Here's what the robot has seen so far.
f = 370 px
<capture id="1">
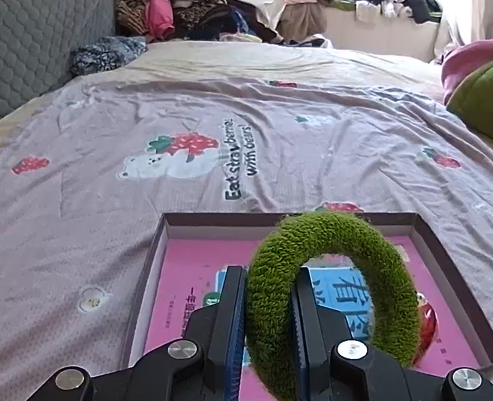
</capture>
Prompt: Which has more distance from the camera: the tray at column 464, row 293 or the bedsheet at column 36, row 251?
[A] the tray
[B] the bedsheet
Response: [B] the bedsheet

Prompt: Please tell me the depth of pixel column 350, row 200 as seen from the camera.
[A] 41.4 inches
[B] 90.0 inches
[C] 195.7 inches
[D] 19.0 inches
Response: [D] 19.0 inches

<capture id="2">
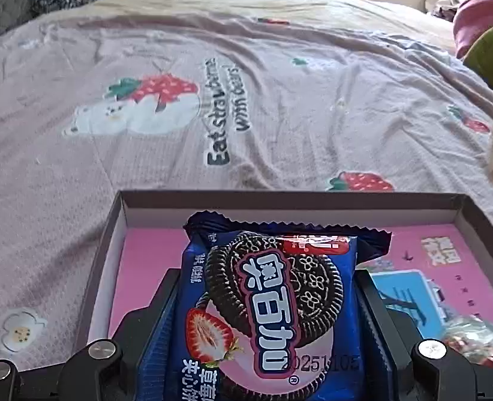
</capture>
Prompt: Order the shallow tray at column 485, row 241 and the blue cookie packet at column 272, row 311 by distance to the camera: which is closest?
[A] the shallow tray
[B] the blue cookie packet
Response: [B] the blue cookie packet

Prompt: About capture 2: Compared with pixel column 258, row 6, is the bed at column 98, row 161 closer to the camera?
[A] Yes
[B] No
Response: [A] Yes

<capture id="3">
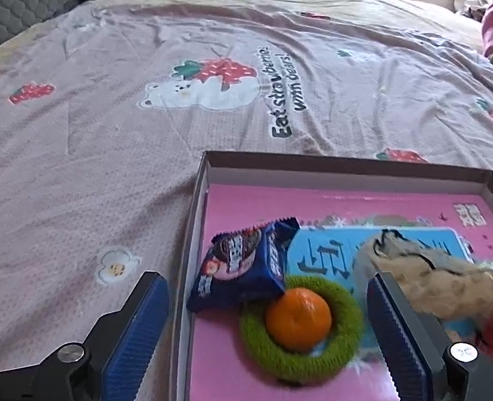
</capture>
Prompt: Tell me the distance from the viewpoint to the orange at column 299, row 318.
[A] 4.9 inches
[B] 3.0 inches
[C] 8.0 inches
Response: [C] 8.0 inches

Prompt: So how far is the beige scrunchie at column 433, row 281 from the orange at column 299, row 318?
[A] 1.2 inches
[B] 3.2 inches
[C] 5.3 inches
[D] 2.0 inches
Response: [B] 3.2 inches

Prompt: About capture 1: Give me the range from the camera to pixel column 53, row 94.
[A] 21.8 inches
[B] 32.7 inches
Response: [B] 32.7 inches

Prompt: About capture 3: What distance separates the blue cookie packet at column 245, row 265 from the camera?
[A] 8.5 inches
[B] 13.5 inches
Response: [A] 8.5 inches

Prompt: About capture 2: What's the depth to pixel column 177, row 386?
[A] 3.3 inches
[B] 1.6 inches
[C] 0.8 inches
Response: [A] 3.3 inches

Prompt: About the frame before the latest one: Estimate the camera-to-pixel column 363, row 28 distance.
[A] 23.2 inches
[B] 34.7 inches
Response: [B] 34.7 inches

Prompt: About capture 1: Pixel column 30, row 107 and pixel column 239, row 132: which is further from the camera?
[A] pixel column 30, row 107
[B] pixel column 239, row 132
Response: [A] pixel column 30, row 107

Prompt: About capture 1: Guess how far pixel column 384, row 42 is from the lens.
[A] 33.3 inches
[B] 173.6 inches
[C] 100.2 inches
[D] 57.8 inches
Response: [C] 100.2 inches

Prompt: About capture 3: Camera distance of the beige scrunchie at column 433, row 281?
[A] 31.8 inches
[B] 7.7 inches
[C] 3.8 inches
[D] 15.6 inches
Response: [B] 7.7 inches

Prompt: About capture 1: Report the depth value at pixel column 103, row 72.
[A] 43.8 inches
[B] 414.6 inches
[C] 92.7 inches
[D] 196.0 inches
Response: [A] 43.8 inches

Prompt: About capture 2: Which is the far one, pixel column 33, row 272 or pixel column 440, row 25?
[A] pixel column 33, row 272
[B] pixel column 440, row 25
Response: [B] pixel column 440, row 25

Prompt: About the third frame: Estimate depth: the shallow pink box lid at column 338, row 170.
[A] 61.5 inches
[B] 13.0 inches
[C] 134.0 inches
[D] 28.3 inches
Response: [B] 13.0 inches

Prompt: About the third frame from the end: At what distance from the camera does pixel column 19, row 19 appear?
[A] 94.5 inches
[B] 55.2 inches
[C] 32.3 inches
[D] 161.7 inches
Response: [C] 32.3 inches

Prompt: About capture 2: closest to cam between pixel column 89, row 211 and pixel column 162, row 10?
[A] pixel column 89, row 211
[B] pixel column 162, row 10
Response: [A] pixel column 89, row 211

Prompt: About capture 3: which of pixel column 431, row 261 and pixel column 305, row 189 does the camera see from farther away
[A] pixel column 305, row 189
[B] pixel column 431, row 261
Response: [A] pixel column 305, row 189

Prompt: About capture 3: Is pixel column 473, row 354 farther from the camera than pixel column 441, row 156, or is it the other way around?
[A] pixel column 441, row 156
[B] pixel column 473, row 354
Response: [A] pixel column 441, row 156

